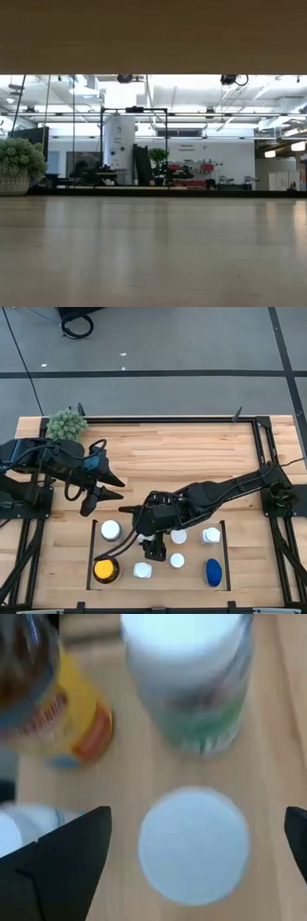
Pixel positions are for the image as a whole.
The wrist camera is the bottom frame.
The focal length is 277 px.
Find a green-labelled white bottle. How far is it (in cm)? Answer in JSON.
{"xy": [190, 683], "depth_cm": 11.6}
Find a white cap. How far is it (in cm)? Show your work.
Pixel: (194, 844)
Opposite edges: (193, 788), (193, 905)
Size in pixels = 905 - 788 = 117 px
Actual size: about 4.1 cm
Depth = focal length * actual size / size in pixels = 277 * 4.1 / 117 = 9.7 cm
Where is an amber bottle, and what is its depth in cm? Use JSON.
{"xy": [6, 691], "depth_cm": 12.7}
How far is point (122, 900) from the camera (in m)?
0.192
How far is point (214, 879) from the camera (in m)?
0.096
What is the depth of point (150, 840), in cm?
10.2
